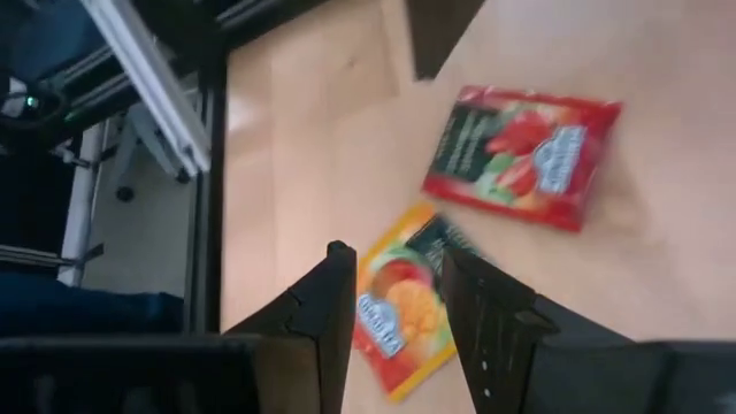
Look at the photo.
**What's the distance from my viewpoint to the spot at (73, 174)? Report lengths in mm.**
approx. 1960 mm

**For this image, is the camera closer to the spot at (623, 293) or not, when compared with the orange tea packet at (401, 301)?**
yes

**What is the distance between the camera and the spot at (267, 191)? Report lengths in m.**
approx. 0.252 m

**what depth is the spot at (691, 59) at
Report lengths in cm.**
approx. 16.5 cm

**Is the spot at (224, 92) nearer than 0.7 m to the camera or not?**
yes

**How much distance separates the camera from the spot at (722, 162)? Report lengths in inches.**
approx. 5.8 in

